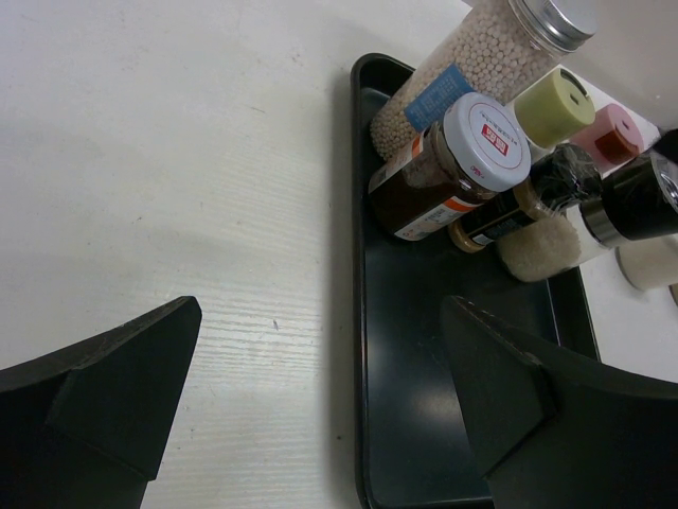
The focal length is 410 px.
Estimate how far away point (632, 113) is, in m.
0.662
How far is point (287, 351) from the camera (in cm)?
23.7
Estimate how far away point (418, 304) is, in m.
0.296
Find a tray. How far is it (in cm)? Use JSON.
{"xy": [415, 463], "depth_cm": 25.2}
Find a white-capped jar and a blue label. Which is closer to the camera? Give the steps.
White-capped jar: pixel (510, 41), depth ≈ 22.6 cm
Blue label: pixel (448, 87), depth ≈ 26.0 cm
Depths: 22.6 < 26.0
Closer: white-capped jar
